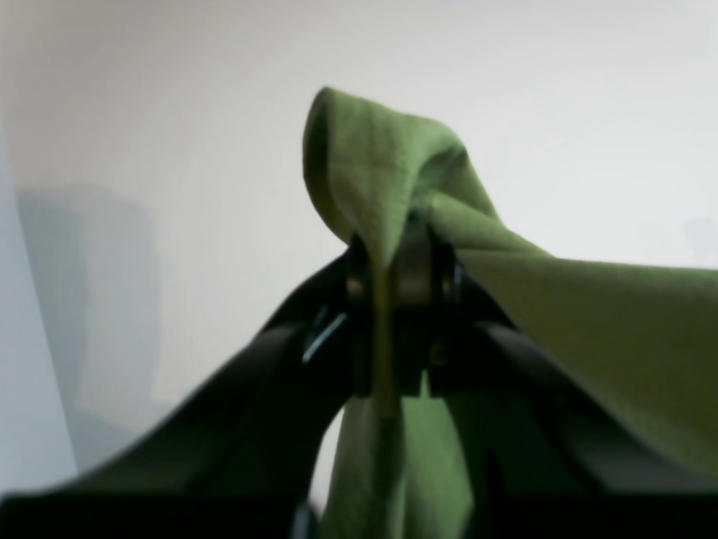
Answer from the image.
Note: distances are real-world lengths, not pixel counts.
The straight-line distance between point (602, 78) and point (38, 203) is 78.0 cm.
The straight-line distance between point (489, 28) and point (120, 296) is 62.0 cm.
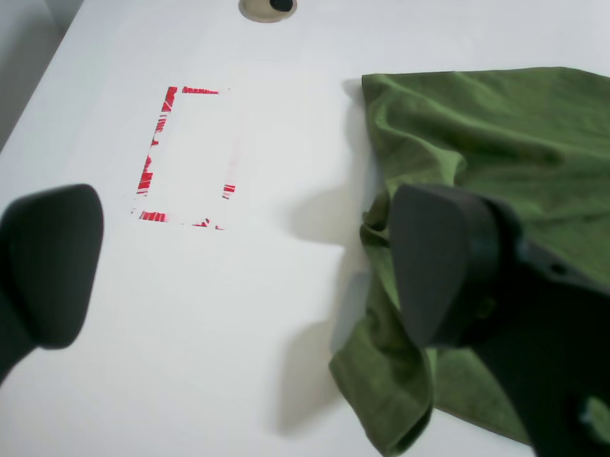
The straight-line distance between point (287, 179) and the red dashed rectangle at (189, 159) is 9.0 cm.
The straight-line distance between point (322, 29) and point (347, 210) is 23.6 cm.
